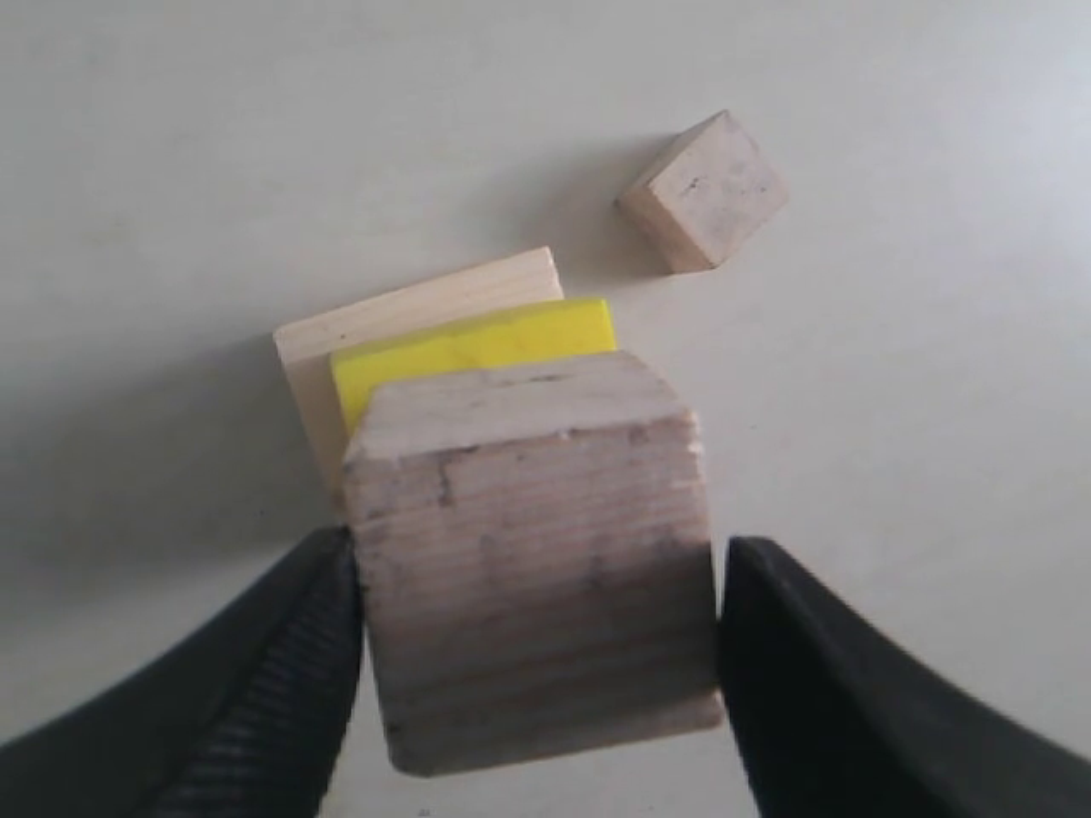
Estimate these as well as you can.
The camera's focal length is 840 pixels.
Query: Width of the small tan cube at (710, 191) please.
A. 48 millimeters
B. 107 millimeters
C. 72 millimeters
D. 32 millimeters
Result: A
